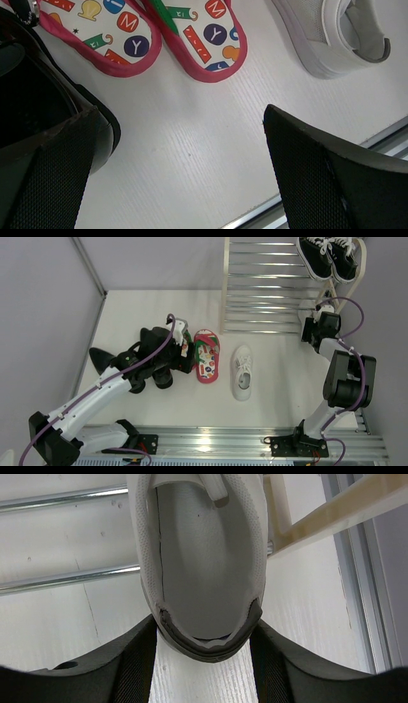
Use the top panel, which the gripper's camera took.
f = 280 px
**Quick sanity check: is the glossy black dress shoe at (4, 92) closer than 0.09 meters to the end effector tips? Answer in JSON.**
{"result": false}

